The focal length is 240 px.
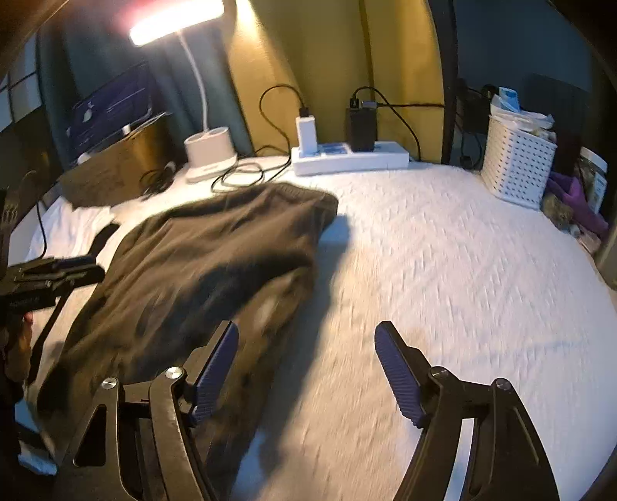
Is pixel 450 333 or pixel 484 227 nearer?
pixel 450 333

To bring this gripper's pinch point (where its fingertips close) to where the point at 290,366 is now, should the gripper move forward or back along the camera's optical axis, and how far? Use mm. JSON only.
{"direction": "forward", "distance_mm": 23}

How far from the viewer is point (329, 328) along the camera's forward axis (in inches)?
6.66

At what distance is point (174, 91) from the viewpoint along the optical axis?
0.319 metres

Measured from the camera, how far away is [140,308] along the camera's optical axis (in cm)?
14.1

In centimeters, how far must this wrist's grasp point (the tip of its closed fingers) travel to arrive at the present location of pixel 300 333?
4.3

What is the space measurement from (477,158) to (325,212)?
1.040ft

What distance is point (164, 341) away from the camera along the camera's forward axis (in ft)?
0.418

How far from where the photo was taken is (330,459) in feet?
0.344

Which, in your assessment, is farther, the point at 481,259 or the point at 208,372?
the point at 481,259

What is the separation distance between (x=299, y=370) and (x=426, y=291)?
0.389 ft

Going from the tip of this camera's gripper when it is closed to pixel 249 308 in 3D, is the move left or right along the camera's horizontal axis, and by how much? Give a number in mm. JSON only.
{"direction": "left", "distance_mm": 39}

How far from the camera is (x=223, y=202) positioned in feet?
0.779

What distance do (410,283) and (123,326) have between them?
0.754ft

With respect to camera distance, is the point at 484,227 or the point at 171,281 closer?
the point at 171,281

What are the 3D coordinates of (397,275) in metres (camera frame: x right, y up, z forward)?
(0.079, -0.010, 0.194)

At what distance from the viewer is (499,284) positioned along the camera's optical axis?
0.546 feet

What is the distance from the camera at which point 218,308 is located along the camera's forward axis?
0.148 m

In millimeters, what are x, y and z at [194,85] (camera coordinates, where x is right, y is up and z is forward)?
(-203, 327, 307)

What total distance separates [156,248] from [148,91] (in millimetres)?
370

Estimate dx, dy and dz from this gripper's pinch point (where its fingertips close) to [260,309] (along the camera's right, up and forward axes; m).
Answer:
(-0.031, 0.007, 0.024)

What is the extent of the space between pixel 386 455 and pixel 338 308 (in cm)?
11.5

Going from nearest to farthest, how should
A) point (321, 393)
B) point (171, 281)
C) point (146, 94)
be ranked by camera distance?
point (321, 393) < point (171, 281) < point (146, 94)

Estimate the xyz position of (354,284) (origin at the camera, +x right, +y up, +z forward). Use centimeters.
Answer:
(4.0, -1.7, 19.4)

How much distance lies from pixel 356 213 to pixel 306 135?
160 millimetres

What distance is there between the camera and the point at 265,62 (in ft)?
0.853

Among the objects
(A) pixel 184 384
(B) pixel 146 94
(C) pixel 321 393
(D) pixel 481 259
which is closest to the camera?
(A) pixel 184 384
